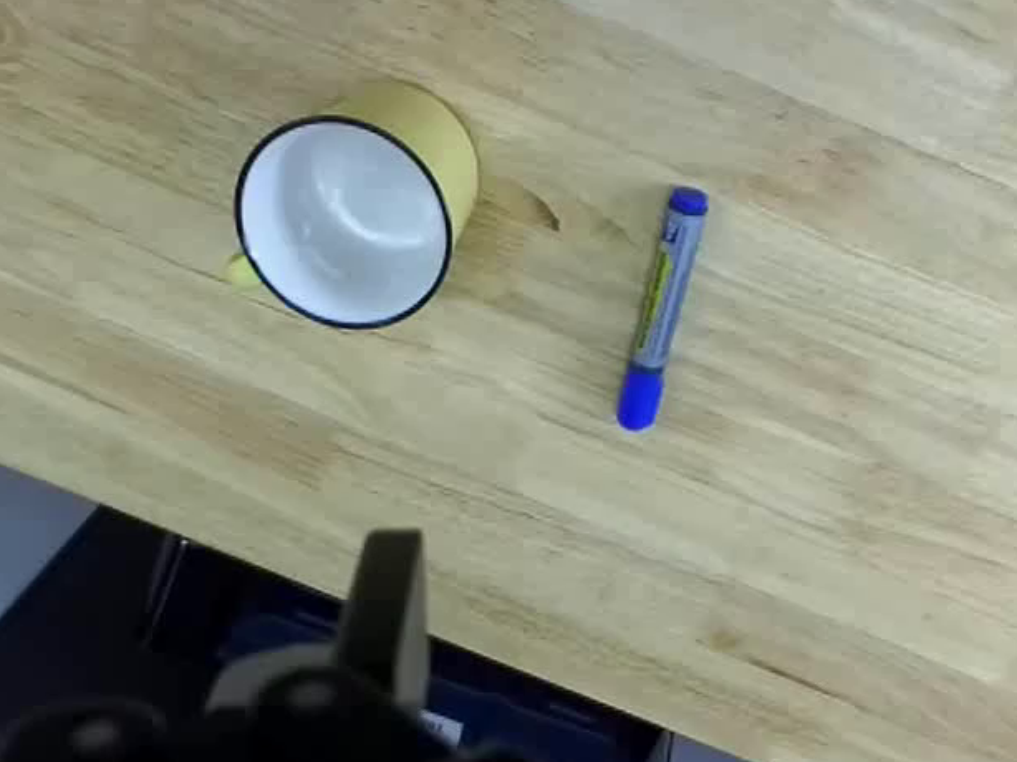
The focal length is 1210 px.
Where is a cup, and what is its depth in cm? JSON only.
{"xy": [358, 184], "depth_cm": 59.6}
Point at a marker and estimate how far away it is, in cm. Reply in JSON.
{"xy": [689, 201], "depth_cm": 56.4}
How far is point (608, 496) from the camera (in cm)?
66.9
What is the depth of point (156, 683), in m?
1.310
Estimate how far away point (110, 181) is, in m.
0.628
